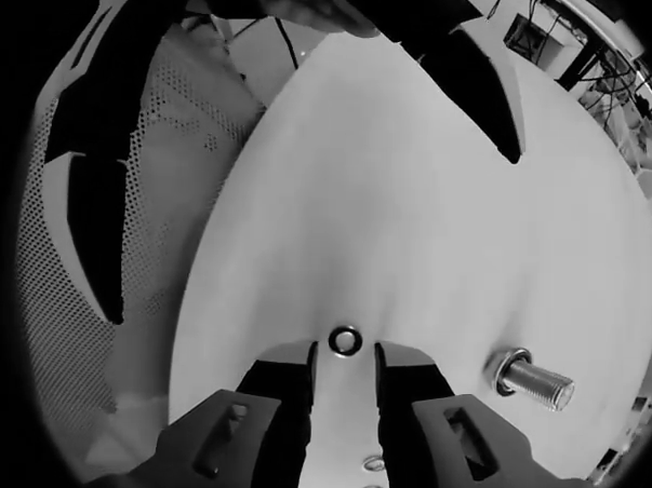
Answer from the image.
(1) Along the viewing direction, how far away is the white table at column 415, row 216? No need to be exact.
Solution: 13 cm
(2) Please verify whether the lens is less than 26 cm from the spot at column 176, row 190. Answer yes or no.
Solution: yes
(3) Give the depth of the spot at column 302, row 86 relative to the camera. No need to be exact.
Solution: 16 cm
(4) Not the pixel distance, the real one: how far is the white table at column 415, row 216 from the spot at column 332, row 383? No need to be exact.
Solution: 11 cm
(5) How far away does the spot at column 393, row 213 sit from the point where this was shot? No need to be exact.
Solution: 13 cm
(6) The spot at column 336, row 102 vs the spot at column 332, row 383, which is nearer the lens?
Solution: the spot at column 332, row 383
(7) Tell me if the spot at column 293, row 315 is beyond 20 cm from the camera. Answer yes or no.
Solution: no
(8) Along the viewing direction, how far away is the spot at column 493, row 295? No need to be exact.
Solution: 12 cm
